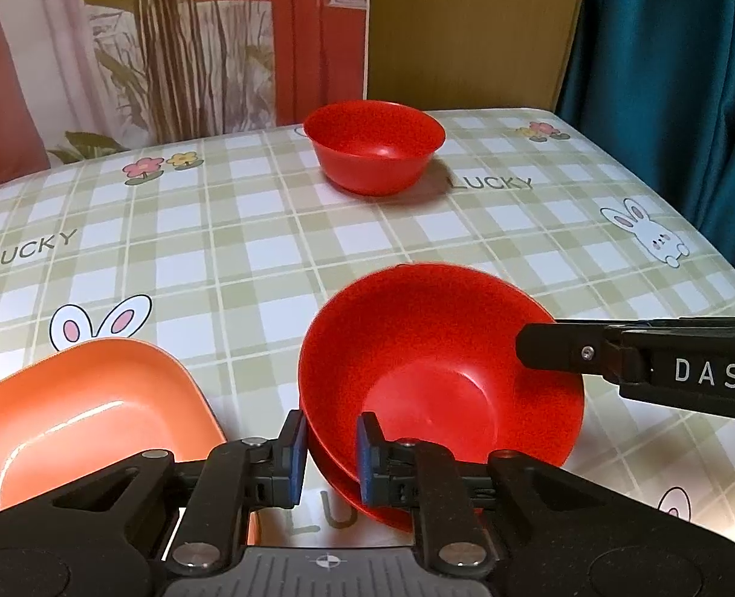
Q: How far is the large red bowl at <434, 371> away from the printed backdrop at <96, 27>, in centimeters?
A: 44.9cm
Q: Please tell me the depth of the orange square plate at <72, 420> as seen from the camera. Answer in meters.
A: 0.186m
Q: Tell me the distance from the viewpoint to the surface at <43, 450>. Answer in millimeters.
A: 172mm
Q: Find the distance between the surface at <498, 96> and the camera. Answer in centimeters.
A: 57.1cm
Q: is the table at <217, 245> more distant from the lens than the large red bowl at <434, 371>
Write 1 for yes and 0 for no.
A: 1
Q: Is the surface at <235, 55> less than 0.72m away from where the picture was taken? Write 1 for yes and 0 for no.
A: 1
